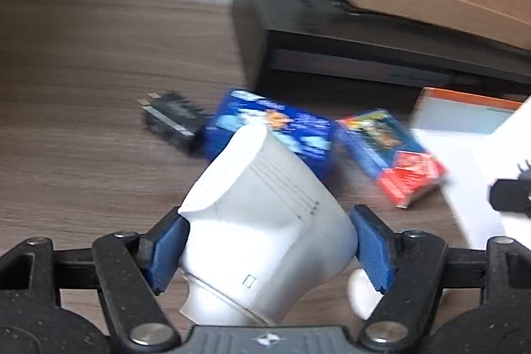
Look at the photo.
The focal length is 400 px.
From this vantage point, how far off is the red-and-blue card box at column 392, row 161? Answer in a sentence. The range from the camera to the red-and-blue card box at column 392, row 161 is 0.308 m.
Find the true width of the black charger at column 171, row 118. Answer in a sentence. To grasp the black charger at column 171, row 118, the gripper must open about 0.037 m.
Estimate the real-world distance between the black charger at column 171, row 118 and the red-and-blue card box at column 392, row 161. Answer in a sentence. The segment joining the black charger at column 171, row 118 and the red-and-blue card box at column 392, row 161 has a length of 0.175 m.
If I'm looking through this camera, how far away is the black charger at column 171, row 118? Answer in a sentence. The black charger at column 171, row 118 lies at roughly 0.284 m from the camera.
